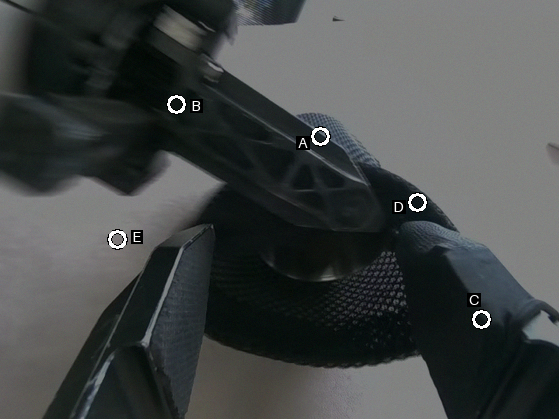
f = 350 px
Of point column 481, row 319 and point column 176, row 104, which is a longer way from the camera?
point column 176, row 104
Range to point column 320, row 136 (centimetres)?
8.7
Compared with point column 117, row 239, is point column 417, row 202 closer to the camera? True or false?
True.
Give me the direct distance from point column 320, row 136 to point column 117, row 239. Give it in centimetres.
13.5
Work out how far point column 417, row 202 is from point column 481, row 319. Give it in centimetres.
5.1
